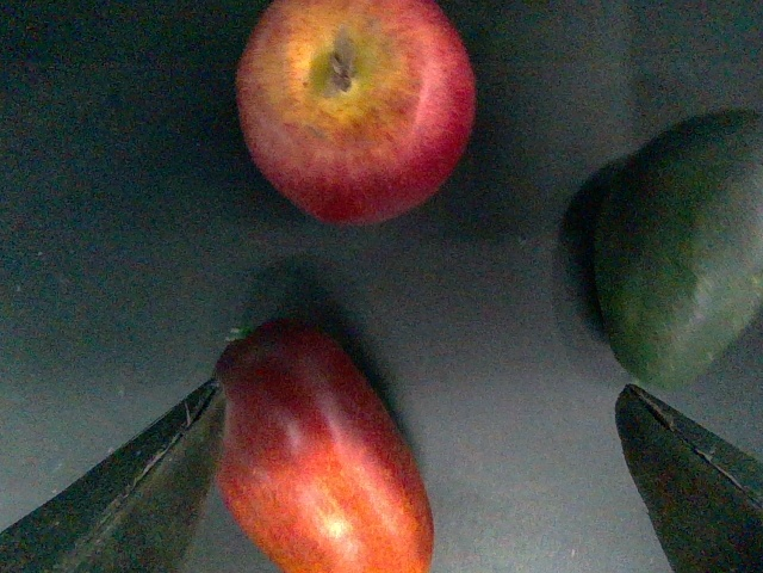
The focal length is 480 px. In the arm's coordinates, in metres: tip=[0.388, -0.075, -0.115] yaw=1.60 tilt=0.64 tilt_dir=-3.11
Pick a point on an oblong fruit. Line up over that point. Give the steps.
Oblong fruit: pixel (322, 466)
Spot straight below the gripper: (399, 373)
Gap right in the picture ~ -0.025 m
Gap up in the picture ~ -0.026 m
Picture right, in the arm's axes = (cos(yaw), sin(yaw)) = (cos(1.60), sin(1.60)) = (-0.029, 1.000)
Picture up, in the arm's axes = (-sin(yaw), cos(yaw)) = (-1.000, -0.029)
Move = gap right * picture right + gap up * picture up = -0.025 * (-0.029, 1.000) + (-0.026) * (-1.000, -0.029) = (0.027, -0.024) m
New position = tip + move = (0.388, -0.075) + (0.027, -0.024) = (0.415, -0.099) m
Length of the move = sqrt(0.027**2 + (-0.024)**2) = 0.036 m
Already lined up (within 0.02 m)? 0.036 >= 0.02, so no
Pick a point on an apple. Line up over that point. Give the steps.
Apple: pixel (357, 105)
Spot straight below the gripper: (399, 373)
Gap right in the picture ~ -0.016 m
Gap up in the picture ~ 0.077 m
Picture right, in the arm's axes = (cos(yaw), sin(yaw)) = (cos(1.60), sin(1.60)) = (-0.029, 1.000)
Picture up, in the arm's axes = (-sin(yaw), cos(yaw)) = (-1.000, -0.029)
Move = gap right * picture right + gap up * picture up = -0.016 * (-0.029, 1.000) + 0.077 * (-1.000, -0.029) = (-0.077, -0.018) m
New position = tip + move = (0.388, -0.075) + (-0.077, -0.018) = (0.311, -0.093) m
Length of the move = sqrt((-0.077)**2 + (-0.018)**2) = 0.079 m
Already lined up (within 0.02 m)? 0.079 >= 0.02, so no
